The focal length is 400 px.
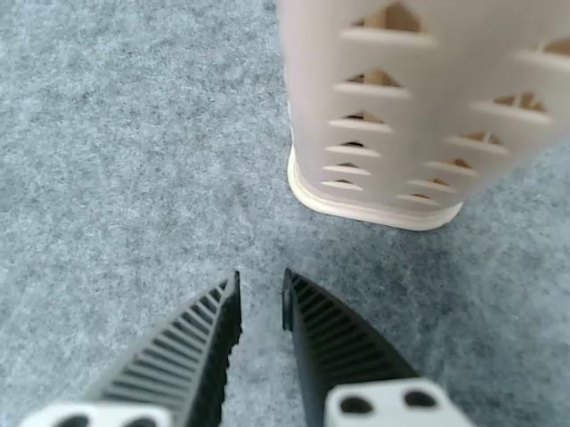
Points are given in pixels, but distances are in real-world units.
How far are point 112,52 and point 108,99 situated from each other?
20 mm

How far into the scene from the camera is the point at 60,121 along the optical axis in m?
0.16

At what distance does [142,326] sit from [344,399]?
97 mm

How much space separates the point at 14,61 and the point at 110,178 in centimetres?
6.6

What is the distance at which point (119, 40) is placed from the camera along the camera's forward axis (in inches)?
6.52

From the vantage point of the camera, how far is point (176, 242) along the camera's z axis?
0.15m

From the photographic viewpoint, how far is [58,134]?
15.9 centimetres

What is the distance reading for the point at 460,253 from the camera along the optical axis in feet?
0.48

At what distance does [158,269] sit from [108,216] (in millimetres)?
28

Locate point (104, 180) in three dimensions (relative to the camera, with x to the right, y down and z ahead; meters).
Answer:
(-0.066, -0.011, 0.156)

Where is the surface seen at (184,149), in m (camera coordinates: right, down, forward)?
(-0.035, -0.023, 0.157)

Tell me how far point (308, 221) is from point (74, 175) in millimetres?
92

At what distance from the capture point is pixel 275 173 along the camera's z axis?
154 millimetres

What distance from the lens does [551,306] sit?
0.14 m

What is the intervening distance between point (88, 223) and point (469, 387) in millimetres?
149

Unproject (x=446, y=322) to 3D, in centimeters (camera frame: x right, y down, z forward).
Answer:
(6.0, 4.0, 14.3)

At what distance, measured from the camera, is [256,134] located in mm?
157

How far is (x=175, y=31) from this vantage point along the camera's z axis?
0.543 feet
